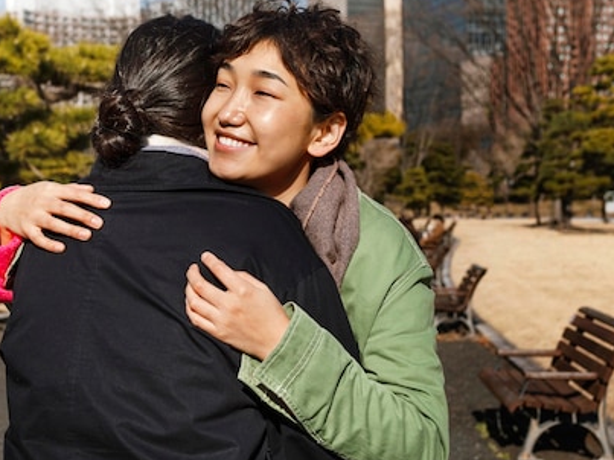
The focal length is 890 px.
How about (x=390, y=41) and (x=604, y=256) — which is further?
(x=390, y=41)

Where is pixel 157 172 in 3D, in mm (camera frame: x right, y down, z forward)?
(-222, -85, 1322)

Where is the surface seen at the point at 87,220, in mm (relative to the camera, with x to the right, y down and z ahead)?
(-317, -14, 1286)

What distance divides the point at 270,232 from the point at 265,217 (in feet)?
0.08

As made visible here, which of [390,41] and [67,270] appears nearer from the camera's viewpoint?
[67,270]

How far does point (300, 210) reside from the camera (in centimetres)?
149

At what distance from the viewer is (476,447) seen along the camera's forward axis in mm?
5717

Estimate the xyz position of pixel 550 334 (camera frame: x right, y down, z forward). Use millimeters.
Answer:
(2667, 1139, 9907)

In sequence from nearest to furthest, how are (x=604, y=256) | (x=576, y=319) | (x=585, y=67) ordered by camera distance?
(x=576, y=319) < (x=604, y=256) < (x=585, y=67)

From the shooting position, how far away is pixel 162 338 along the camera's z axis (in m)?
1.22

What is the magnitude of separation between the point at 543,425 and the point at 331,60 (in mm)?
4441

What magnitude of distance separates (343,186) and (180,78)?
0.32 metres

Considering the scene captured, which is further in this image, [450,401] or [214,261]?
[450,401]

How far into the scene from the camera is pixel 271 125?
1446mm

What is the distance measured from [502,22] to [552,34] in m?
3.33

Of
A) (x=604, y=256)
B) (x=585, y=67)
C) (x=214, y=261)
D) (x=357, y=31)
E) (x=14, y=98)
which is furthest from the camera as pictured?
(x=585, y=67)

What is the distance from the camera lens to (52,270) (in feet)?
4.29

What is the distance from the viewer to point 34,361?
4.22ft

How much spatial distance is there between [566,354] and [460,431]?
92 centimetres

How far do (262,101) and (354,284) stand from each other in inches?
13.1

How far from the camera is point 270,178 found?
1537 mm

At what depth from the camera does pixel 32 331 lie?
1.30 meters

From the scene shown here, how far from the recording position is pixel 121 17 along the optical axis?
29.4 metres
